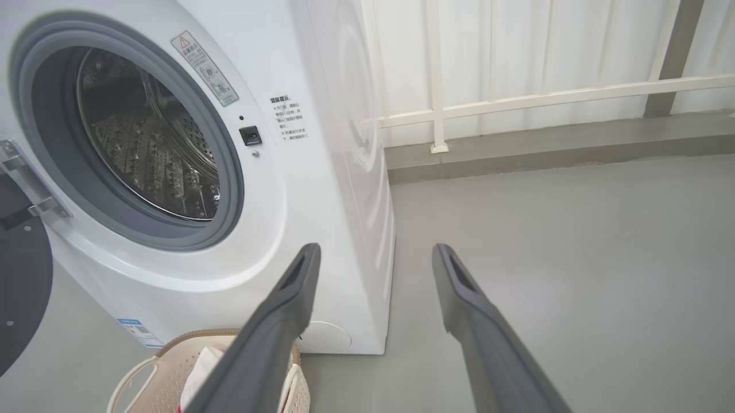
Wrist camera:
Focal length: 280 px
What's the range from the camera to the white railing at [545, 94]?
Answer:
~1072 mm
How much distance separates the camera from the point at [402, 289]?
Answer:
~722 mm
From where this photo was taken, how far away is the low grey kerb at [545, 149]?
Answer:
~1065 mm
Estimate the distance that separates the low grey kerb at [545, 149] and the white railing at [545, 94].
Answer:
~218 mm
